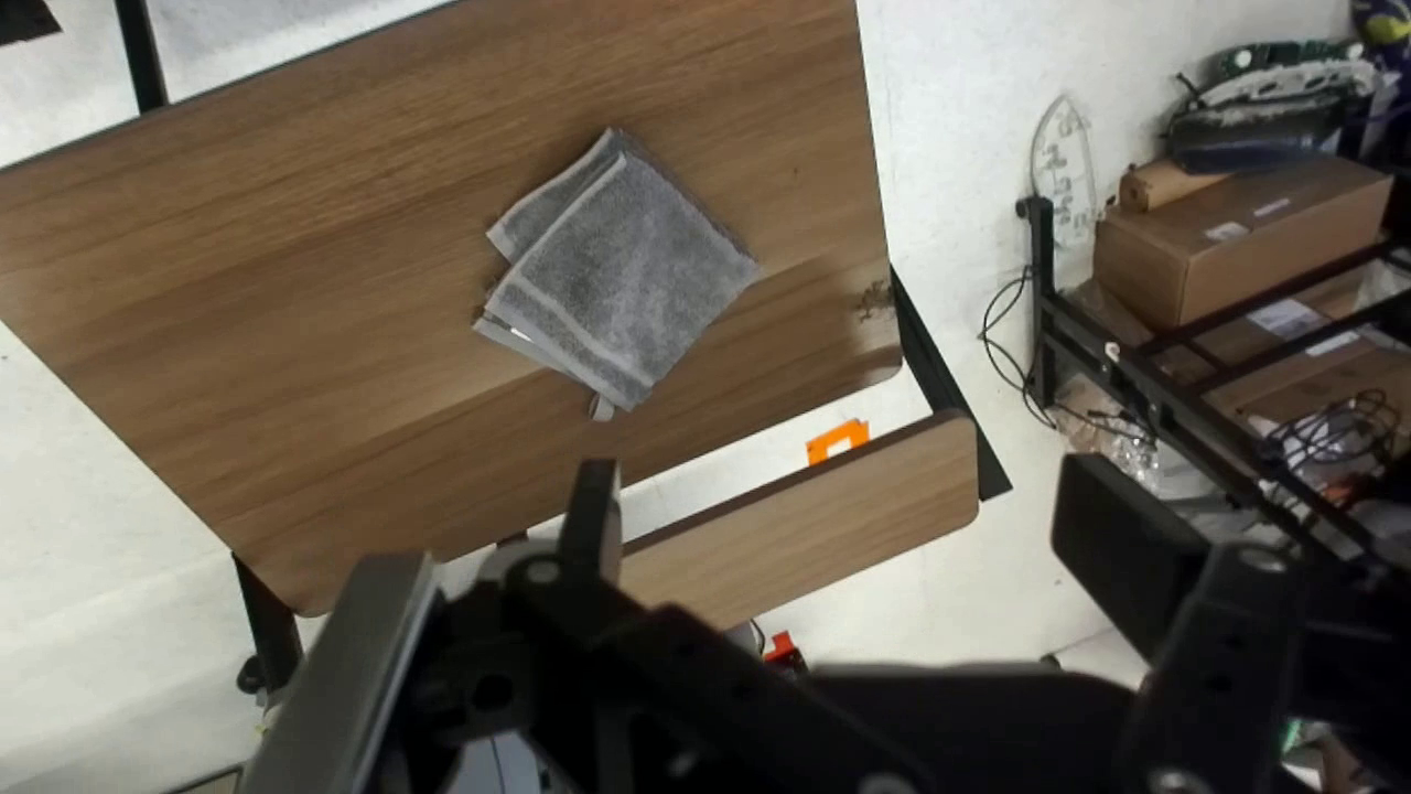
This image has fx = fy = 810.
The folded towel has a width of 19 centimetres.
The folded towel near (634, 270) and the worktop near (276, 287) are 26 centimetres apart.
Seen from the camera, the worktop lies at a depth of 58 centimetres.
